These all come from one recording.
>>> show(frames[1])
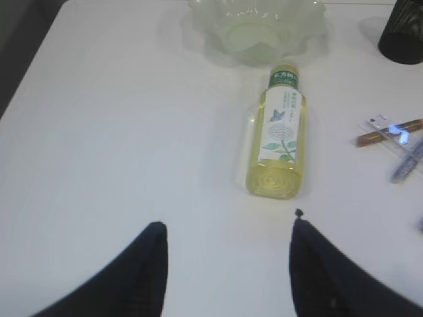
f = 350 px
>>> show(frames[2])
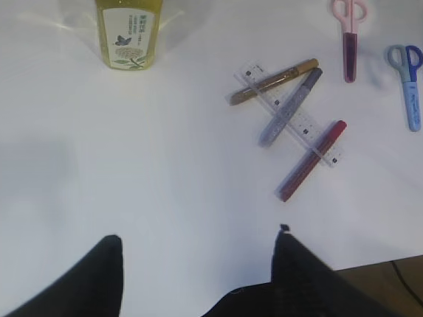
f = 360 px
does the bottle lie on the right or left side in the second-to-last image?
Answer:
right
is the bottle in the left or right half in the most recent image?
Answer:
left
